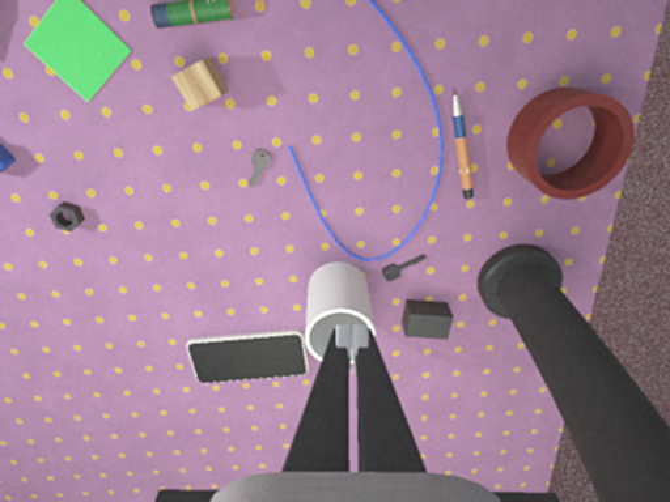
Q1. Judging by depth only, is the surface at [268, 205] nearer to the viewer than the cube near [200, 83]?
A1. No.

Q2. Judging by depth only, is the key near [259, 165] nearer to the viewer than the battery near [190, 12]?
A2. No.

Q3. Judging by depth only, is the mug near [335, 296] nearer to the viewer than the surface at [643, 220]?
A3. Yes.

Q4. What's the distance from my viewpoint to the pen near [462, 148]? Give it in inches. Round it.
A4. Looks like 17 in.

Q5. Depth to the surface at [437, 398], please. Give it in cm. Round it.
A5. Its depth is about 59 cm.

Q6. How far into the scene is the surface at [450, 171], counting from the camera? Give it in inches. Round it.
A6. Its depth is about 18 in.

